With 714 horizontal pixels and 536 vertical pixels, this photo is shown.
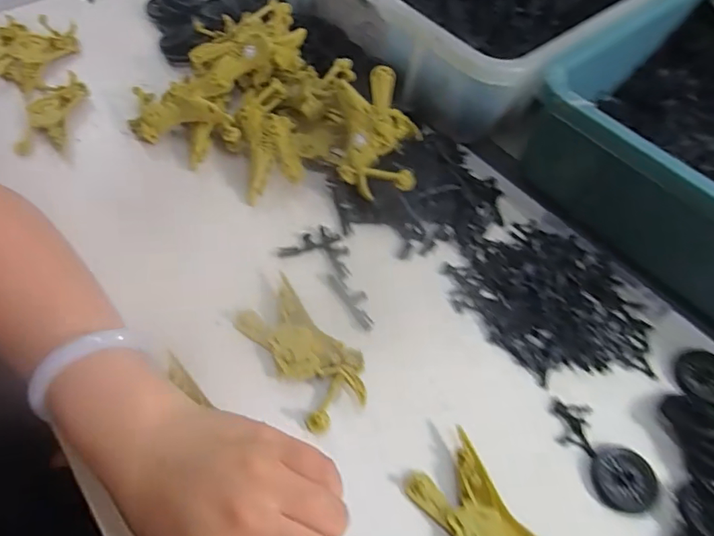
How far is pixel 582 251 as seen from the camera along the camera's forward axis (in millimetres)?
425

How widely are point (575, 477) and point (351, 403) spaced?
140mm

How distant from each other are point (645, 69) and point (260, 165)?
15.40 inches

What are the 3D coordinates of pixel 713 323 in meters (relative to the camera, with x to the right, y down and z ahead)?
(0.259, 0.038, 0.410)

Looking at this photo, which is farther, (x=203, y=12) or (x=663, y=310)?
(x=203, y=12)

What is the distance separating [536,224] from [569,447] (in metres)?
0.177

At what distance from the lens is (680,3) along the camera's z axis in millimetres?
473

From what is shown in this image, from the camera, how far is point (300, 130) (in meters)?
0.430

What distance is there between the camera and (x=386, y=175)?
0.393 metres

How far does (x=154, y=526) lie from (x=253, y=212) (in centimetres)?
25.3

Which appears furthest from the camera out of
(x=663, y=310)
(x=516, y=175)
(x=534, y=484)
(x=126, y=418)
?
(x=516, y=175)

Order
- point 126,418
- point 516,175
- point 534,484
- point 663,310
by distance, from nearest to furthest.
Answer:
point 126,418 → point 534,484 → point 663,310 → point 516,175

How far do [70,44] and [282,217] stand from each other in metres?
0.302

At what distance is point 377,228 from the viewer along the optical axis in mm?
411

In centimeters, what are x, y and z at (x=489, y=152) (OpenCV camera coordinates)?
(12.0, -11.0, 48.3)

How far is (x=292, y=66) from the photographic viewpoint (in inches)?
16.96

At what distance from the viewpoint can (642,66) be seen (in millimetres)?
515

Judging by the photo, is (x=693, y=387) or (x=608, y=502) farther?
(x=693, y=387)

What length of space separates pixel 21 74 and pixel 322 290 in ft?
1.176

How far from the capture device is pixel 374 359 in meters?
0.349

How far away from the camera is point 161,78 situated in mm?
467

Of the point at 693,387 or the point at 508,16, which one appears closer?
the point at 693,387

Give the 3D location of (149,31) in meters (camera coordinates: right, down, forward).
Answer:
(-0.223, -0.254, 0.505)
